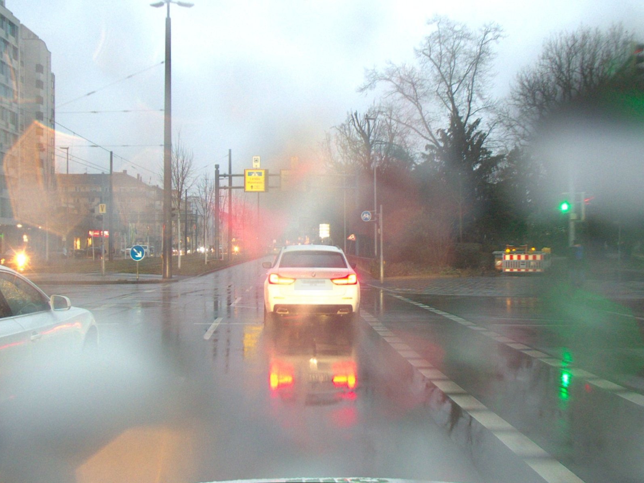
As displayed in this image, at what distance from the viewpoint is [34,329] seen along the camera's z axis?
501 centimetres

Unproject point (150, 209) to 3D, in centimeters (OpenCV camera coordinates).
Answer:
(-696, -121, 2613)

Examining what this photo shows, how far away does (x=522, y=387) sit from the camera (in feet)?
115

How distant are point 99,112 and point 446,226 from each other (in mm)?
22960

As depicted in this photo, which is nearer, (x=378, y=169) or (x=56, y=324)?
(x=56, y=324)

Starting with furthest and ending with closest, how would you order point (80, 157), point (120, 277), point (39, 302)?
point (80, 157) → point (120, 277) → point (39, 302)

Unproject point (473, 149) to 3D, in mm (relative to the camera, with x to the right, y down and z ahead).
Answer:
(10385, -6041, 44903)

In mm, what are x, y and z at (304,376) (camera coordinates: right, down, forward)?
(-295, 2235, 11283)

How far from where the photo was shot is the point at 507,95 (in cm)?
5618

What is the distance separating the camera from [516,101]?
55.7 meters

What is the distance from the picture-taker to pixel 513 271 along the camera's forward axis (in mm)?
35975

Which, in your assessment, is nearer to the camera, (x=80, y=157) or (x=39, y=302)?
(x=39, y=302)

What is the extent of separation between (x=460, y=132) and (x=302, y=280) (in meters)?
37.0

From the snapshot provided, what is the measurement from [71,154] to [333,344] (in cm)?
2195

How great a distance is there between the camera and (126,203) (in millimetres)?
25872

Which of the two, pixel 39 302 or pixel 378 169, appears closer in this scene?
pixel 39 302

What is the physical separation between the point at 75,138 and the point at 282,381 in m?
22.0

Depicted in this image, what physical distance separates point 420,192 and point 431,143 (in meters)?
6.93

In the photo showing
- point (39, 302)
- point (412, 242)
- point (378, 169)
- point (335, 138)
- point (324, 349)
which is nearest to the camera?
point (39, 302)

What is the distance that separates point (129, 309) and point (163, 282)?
5.48ft

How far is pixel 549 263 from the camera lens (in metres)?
35.0

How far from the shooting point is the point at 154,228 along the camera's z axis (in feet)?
85.7

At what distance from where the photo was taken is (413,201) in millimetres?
40342
